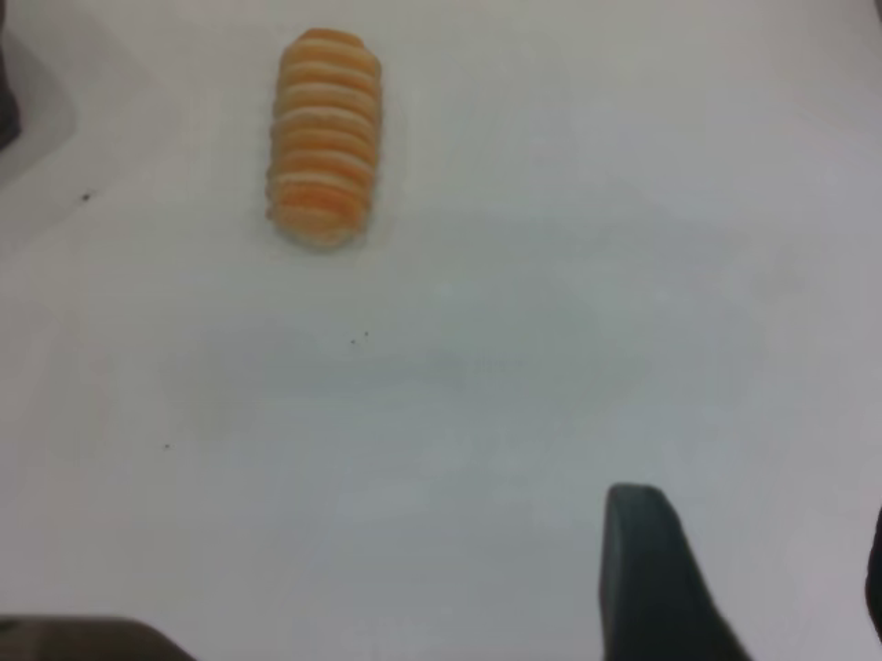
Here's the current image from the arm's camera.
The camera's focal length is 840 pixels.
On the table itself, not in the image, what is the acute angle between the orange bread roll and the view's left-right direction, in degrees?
90
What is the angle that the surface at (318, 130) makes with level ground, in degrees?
1
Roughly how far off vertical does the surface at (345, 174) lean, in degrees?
62
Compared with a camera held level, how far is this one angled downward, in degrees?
63
